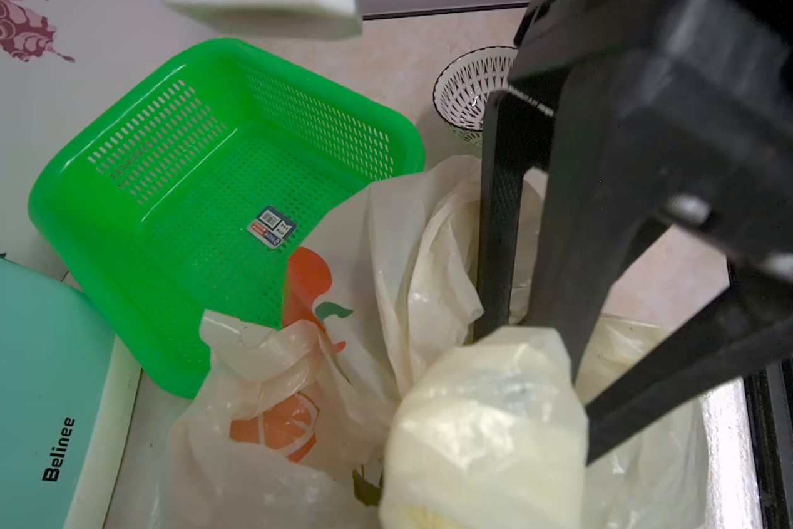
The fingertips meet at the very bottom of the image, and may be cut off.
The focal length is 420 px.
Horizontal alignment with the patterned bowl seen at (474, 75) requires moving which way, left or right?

From what I can see, right.

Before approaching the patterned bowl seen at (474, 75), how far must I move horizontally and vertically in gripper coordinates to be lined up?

Move 25 millimeters right and 48 millimeters up.

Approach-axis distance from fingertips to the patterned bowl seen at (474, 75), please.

Something like 436 millimeters.

